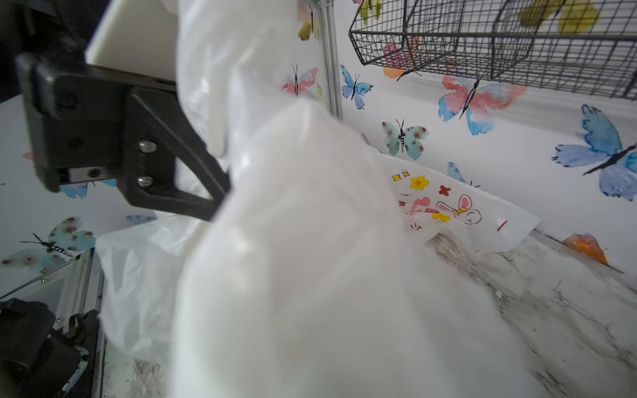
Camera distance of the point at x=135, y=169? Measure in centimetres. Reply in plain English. Estimated at 10.7 centimeters.
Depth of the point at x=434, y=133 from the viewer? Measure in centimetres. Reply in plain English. 52.9 centimeters from the camera.
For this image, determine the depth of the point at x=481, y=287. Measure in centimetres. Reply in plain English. Roughly 35.4 centimeters.
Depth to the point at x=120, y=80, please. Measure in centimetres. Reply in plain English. It's roughly 9.1 centimeters from the lens.
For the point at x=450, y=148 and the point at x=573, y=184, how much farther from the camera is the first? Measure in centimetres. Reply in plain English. Looks like 14.7 centimeters.
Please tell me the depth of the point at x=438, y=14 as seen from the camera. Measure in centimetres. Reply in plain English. I'd estimate 39.5 centimeters.
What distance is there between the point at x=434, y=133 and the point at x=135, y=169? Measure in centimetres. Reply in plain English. I get 57.0 centimeters.
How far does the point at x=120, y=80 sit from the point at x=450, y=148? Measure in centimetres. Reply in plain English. Somewhere around 57.2 centimeters.
